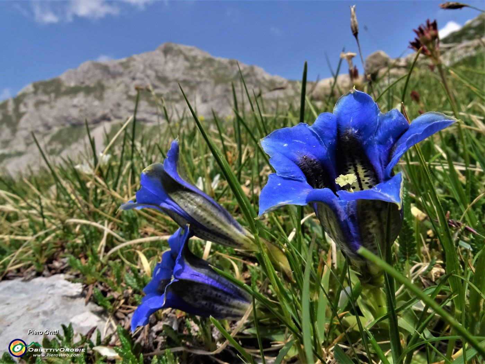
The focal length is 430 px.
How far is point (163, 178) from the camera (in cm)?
12.9
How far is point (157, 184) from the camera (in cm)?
12.9
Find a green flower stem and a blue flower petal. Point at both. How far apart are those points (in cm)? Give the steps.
Green flower stem: pixel (278, 258), depth: about 12.4 cm
Blue flower petal: pixel (370, 127), depth: about 10.4 cm
Gap across the image: about 4.1 cm
Depth gap = 12.4 - 10.4 = 2.0 cm
Straight-line distance = sqrt(gap across the image^2 + depth gap^2) = sqrt(4.1^2 + 2.0^2) = 4.6 cm
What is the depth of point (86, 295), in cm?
18.1
